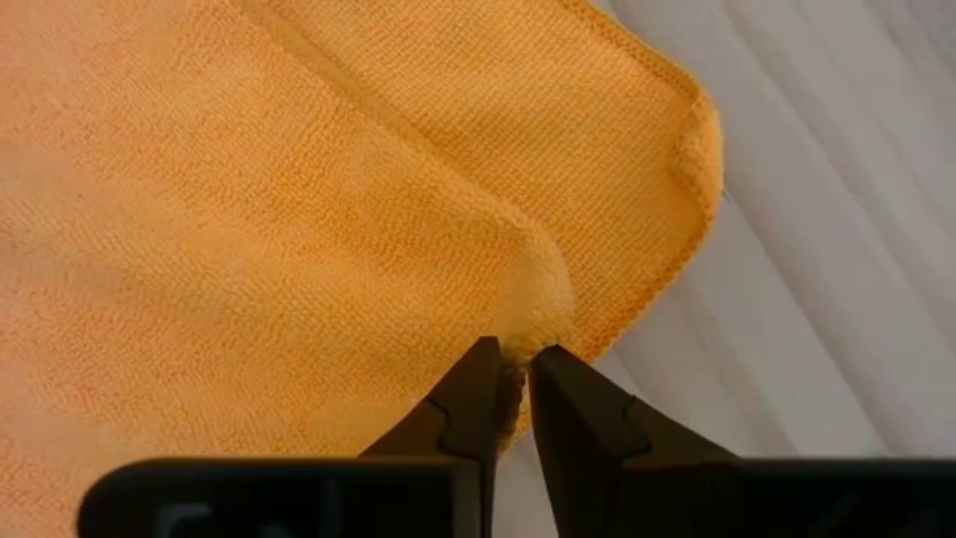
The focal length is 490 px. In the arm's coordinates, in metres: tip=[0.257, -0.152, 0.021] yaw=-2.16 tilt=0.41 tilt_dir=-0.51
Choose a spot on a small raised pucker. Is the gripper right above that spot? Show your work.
Small raised pucker: at (534, 305)
Going straight down, the gripper lands at: (522, 353)
Offset right in the image ≈ 0.003 m
Offset up in the image ≈ 0.010 m
Image right, in the arm's axes = (cos(yaw), sin(yaw)) = (cos(-2.16), sin(-2.16)) = (-0.556, -0.831)
Image up, in the arm's axes = (-sin(yaw), cos(yaw)) = (0.831, -0.556)
Move = offset right × image right + offset up × image up = 0.003 × (-0.556, -0.831) + 0.010 × (0.831, -0.556) = (0.007, -0.008) m
New position = tip + move = (0.257, -0.152) + (0.007, -0.008) = (0.264, -0.160) m
Length of the move = √(0.007² + (-0.008)²) = 0.011 m
Lined up (within 0.02 m)? 0.011 < 0.02, so yes
